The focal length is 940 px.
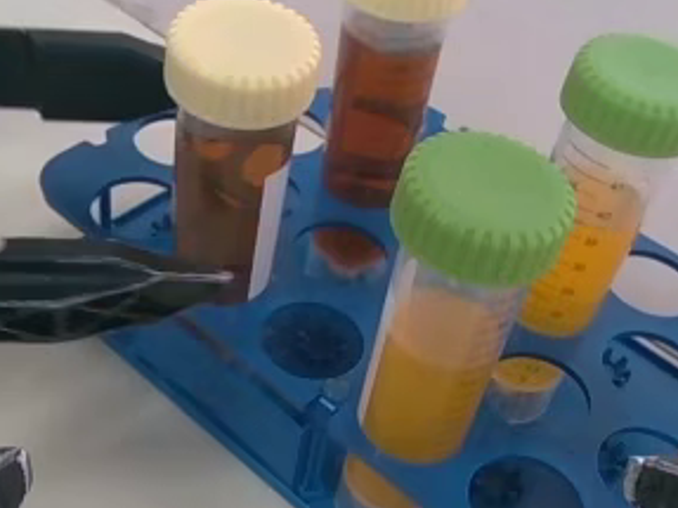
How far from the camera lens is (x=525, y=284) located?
18.2 cm

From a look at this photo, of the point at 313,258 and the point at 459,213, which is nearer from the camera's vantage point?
the point at 459,213

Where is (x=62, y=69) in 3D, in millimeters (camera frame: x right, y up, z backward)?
(-78, 52, -266)

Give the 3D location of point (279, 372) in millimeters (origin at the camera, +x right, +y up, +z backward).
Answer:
(-15, -31, -239)

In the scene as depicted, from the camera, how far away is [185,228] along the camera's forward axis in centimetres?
23.9

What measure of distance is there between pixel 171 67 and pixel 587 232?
10.9cm

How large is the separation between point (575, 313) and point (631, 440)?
0.121 feet

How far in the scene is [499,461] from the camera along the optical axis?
9.05 inches

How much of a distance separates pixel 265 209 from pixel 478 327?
69 mm

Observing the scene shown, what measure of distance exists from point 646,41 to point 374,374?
103mm

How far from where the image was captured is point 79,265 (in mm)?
215

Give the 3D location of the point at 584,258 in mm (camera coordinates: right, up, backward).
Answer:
(62, -2, -245)

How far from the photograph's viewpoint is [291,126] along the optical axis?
0.733ft

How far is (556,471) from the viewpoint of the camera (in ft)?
0.764

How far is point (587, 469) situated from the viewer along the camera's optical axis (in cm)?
23.3

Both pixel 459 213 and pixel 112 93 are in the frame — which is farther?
pixel 112 93

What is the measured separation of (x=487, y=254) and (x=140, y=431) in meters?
0.146

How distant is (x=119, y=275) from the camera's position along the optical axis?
218 mm

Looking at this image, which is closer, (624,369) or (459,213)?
(459,213)

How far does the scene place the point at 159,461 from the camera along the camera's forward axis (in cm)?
27.2

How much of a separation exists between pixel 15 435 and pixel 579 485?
0.160m
